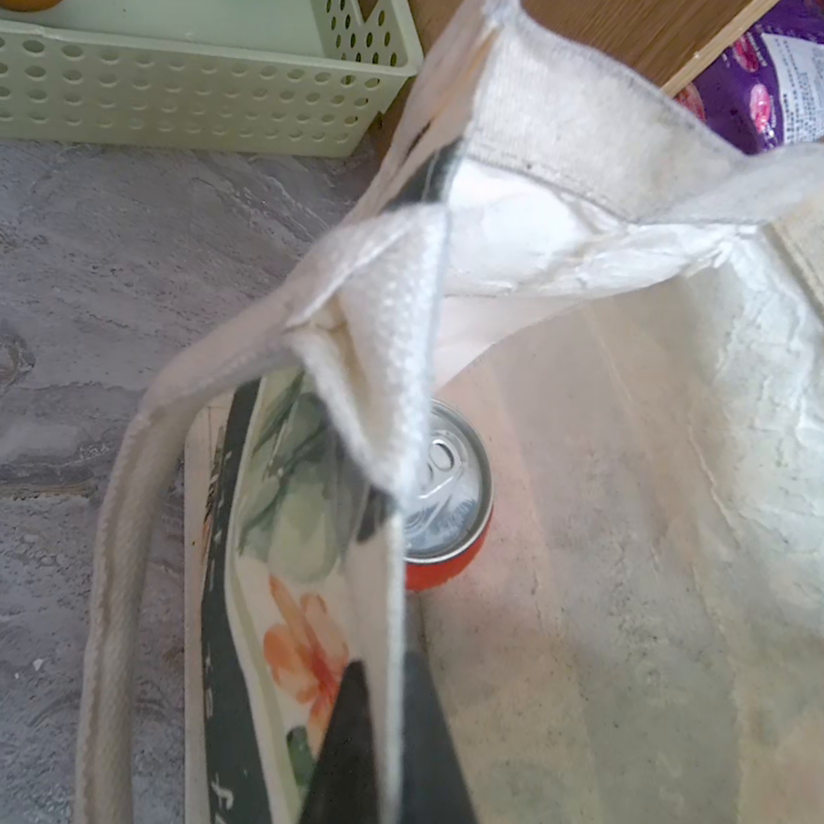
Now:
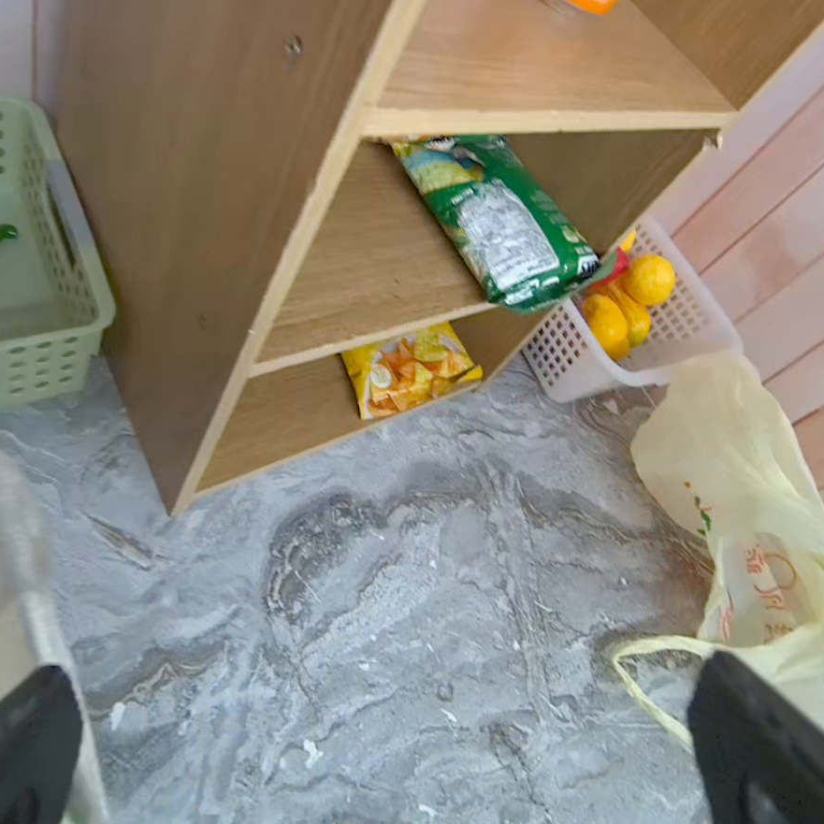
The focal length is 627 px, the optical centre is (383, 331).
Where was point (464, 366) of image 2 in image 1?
hidden
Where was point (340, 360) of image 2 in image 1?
hidden
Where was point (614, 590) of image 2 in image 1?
out of view
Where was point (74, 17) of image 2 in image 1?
out of view
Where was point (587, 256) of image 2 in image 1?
out of view
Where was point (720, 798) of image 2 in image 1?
on the gripper
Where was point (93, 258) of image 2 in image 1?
out of view
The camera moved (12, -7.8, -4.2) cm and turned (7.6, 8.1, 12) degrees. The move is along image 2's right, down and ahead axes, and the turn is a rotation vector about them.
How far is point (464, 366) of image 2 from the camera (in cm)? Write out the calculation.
In image 1: hidden, so can't triangulate
Depth by eye: about 57.3 cm
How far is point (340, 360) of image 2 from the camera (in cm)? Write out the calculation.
In image 1: hidden, so can't triangulate
Depth by eye: about 54.4 cm
